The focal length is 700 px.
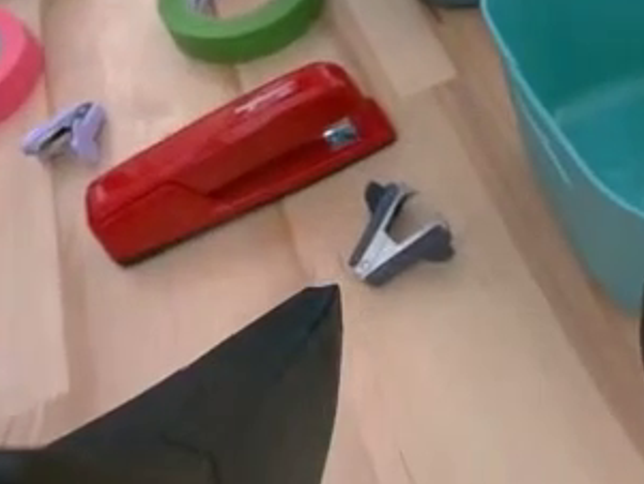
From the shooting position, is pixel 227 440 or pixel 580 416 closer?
pixel 227 440

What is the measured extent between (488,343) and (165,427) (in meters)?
0.300

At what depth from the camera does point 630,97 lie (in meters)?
0.390

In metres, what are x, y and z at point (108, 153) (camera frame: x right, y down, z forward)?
(-0.141, -0.061, 0.490)

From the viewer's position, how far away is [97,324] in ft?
1.373

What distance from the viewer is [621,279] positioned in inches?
11.75

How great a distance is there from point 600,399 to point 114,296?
0.899ft

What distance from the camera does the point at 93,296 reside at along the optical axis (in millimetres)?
429

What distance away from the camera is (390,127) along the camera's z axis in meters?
0.425

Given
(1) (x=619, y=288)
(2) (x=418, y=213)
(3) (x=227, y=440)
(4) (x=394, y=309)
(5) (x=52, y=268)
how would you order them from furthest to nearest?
(5) (x=52, y=268)
(2) (x=418, y=213)
(4) (x=394, y=309)
(1) (x=619, y=288)
(3) (x=227, y=440)

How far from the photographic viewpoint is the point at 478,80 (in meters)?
0.435

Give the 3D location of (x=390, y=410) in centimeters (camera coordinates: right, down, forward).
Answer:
(3.5, 8.2, 34.5)

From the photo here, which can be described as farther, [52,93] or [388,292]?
[52,93]

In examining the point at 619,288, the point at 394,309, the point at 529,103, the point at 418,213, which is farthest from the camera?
the point at 418,213

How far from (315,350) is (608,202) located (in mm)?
186

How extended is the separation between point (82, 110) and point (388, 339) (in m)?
0.277

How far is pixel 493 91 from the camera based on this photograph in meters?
0.428

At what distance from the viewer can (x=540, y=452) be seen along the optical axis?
31.3 cm

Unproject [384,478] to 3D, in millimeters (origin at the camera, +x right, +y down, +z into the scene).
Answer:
(30, 109, 329)

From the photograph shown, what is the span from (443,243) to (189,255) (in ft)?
0.505

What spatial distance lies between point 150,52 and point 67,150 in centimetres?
9.8

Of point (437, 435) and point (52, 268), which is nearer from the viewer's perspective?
point (437, 435)

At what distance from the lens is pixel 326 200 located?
420 millimetres
